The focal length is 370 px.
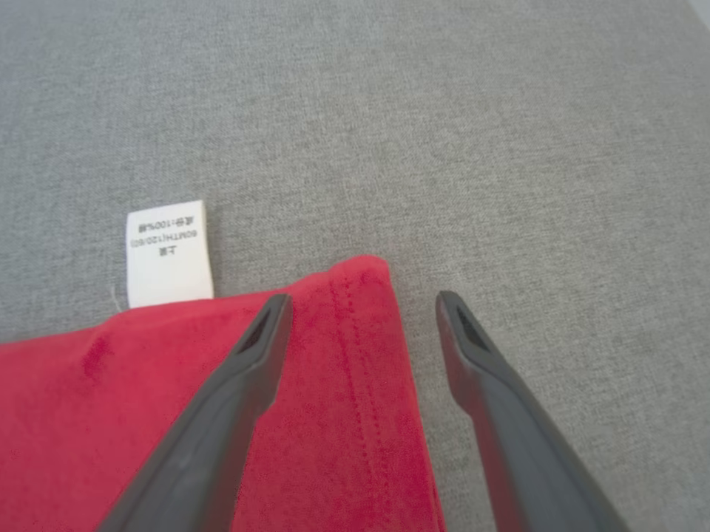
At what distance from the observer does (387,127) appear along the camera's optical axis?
0.430ft

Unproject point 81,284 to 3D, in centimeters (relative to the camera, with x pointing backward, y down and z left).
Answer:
(-11.6, 0.6, 8.6)

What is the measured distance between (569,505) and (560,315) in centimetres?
7.4

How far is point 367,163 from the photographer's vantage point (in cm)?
12.6

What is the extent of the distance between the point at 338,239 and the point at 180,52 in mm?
100

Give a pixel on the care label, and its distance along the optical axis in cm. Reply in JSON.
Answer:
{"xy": [169, 253], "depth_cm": 11.7}

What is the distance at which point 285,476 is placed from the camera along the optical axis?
9.9 cm

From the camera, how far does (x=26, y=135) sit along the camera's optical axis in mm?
132

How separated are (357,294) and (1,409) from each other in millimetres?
107

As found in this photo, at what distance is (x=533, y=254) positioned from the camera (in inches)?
4.61

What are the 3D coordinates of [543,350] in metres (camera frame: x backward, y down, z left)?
(-0.109, 0.026, -0.058)

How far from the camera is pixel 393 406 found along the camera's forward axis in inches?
4.05

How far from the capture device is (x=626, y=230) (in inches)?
4.72

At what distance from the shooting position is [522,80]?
13.6cm

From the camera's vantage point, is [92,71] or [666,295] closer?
[666,295]

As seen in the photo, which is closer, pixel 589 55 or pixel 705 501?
pixel 705 501

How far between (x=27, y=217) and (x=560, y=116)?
0.192m

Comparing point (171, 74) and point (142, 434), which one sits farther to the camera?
point (171, 74)
